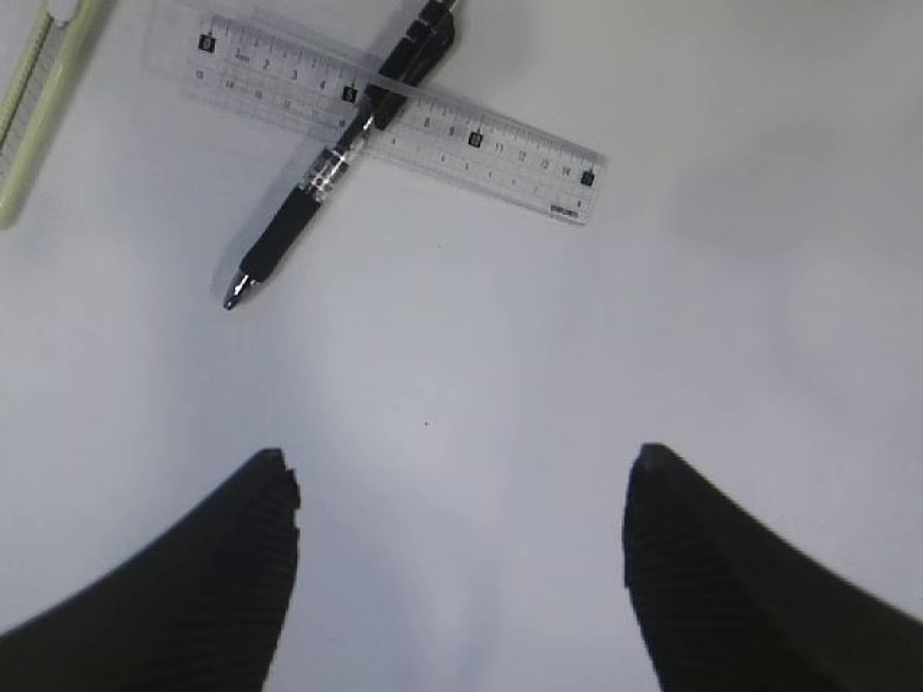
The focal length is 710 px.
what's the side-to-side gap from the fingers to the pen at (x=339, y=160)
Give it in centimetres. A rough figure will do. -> 4 cm to the left
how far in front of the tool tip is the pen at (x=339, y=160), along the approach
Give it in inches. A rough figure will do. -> Around 7 in
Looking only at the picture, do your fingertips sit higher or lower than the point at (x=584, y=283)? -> Lower
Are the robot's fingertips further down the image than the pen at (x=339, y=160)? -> Yes
